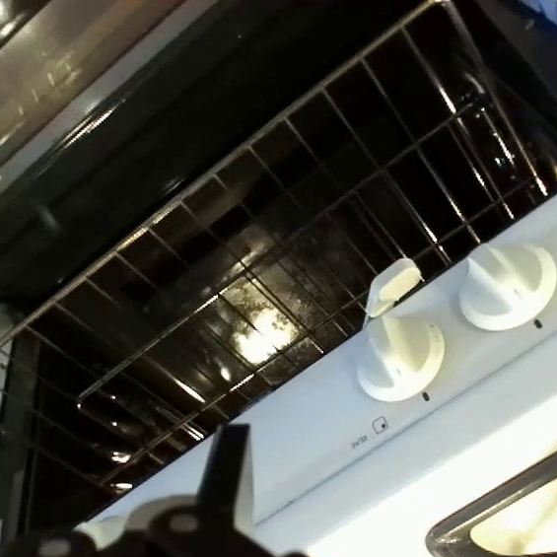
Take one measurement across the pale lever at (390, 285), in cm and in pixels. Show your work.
True span ≈ 4.4 cm
Opposite edges: (365, 309), (414, 264)
Apparent span = √((414 − 365)² + (309 − 264)²) = 67 px
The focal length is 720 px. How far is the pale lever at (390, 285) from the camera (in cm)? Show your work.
Depth = focal length × true span / apparent span = 720 × 4.4 / 67 = 47.3 cm
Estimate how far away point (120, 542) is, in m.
0.12
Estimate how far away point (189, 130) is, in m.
0.78
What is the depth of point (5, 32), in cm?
53.8
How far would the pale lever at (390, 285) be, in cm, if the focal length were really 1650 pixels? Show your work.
Depth = focal length × true span / apparent span = 1650 × 4.4 / 67 = 108.4 cm
